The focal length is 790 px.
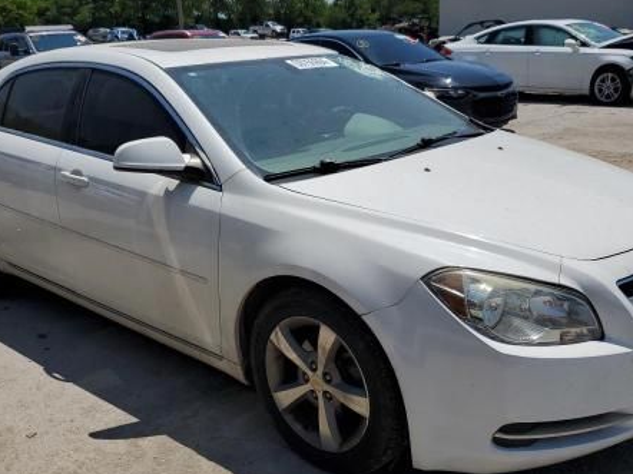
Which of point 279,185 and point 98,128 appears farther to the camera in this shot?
point 98,128

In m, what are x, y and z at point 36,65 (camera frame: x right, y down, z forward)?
(-1.65, -1.01, 4.68)

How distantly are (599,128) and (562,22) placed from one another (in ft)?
14.9

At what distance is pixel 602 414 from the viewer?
2.61 meters

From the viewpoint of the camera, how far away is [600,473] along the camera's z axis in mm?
2977

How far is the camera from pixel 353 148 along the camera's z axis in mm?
3579

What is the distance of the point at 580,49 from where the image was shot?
49.4 feet

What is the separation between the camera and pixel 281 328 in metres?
3.05

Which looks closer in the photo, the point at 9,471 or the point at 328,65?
the point at 9,471

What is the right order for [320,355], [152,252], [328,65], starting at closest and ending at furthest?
[320,355] → [152,252] → [328,65]

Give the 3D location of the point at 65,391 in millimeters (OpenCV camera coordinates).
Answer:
(-1231, 758, 3876)

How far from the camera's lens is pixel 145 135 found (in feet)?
12.2

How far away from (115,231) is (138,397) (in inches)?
31.4

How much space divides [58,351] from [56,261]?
0.50m

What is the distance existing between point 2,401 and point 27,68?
2.04m

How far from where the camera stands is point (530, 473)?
3005mm

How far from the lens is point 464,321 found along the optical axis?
2549 mm

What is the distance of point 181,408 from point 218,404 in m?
0.17

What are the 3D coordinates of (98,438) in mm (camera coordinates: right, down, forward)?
(-945, 874, 3423)

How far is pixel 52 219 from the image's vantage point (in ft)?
13.8

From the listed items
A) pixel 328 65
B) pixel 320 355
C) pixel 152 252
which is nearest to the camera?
pixel 320 355

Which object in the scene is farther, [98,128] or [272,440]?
[98,128]

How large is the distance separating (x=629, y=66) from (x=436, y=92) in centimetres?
601
